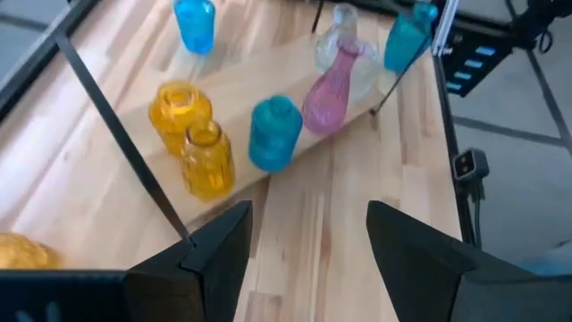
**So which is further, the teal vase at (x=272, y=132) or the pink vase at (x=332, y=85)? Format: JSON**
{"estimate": "pink vase"}

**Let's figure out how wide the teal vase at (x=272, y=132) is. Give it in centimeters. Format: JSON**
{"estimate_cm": 5.8}

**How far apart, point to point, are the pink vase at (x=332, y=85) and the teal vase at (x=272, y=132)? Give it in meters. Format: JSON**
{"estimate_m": 0.120}

